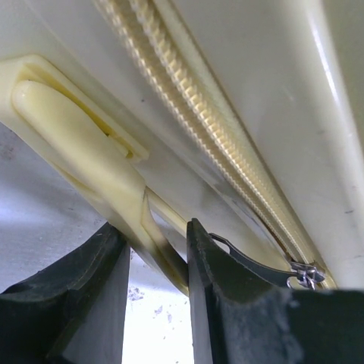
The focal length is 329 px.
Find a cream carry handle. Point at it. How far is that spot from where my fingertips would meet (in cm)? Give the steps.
Where the fingertips would meet: at (155, 223), depth ≈ 14.9 cm
Cream carry handle: at (74, 144), depth ≈ 9.2 cm
Ahead = object depth − fingertip depth = 9.2 − 14.9 = -5.7 cm
Right of the fingertips ≈ -2.1 cm
Down from the fingertips ≈ -2.9 cm
Distance = √(ahead² + right² + down²) = √((-5.7)² + (-2.1)² + (-2.9)²) = 6.7 cm
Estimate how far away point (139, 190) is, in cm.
11.1
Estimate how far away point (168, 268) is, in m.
0.128
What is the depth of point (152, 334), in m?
0.244
